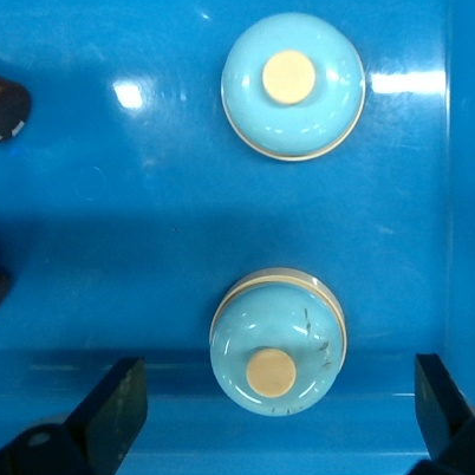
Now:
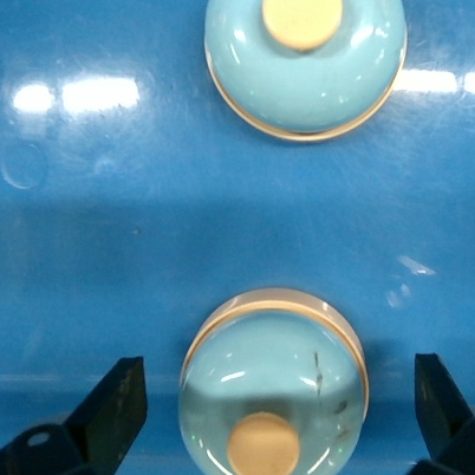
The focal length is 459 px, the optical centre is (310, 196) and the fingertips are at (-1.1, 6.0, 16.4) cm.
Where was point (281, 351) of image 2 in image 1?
[281, 310]
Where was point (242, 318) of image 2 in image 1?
[252, 288]
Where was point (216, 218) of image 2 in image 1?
[232, 217]
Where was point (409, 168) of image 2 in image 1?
[372, 177]
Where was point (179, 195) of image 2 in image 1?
[203, 201]
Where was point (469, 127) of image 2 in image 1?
[415, 146]
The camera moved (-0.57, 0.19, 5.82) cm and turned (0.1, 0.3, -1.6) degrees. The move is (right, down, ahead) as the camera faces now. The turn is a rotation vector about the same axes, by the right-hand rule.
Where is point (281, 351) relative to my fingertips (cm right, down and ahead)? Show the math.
Match in image 1: (281, 310)
Lens distortion: small
Without the rotation = (281, 310) rotated by (-0.1, -0.3, 1.6) degrees = (275, 310)
Disparity in y = 310 - 351 = -41 px
Pixels from centre = 310 - 196 = 114 px
Depth = (focal length * move down - pixels from centre * move ahead) / disparity = (459 * 0.19 - 114 * 5.82) / (-41) = (87.21 - 663.48) / (-41) = -576.27 / (-41) = 14.1 cm
Right of the camera = (x - centre x) * depth / focal length = (281 - 310) * 14.1 / 459 = -0.9 cm
Down from the camera = (y - centre y) * depth / focal length = (351 - 196) * 14.1 / 459 = 4.8 cm
Offset = (right, down, depth) - fingertips = (-0.9, 4.8, 14.1) - (-1.1, 6.0, 16.4) = (0.2, -1.2, -2.3) cm
Would closing now pinch that exact spot? maybe
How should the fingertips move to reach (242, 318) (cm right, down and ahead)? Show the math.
Match in image 1: (252, 288)
Lens distortion: small
Without the rotation = (252, 288) rotated by (-0.1, -0.3, 1.6) degrees = (247, 287)
Disparity in y = 287 - 318 = -31 px
Pixels from centre = 287 - 196 = 91 px
Depth = (focal length * move down - pixels from centre * move ahead) / disparity = (459 * 0.19 - 91 * 5.82) / (-31) = (87.21 - 529.62) / (-31) = -442.41 / (-31) = 14.3 cm
Right of the camera = (x - centre x) * depth / focal length = (242 - 310) * 14.3 / 459 = -2.1 cm
Down from the camera = (y - centre y) * depth / focal length = (318 - 196) * 14.3 / 459 = 3.8 cm
Offset = (right, down, depth) - fingertips = (-2.1, 3.8, 14.3) - (-1.1, 6.0, 16.4) = (-1.0, -2.2, -2.1) cm
Would closing now pinch that exact spot? no
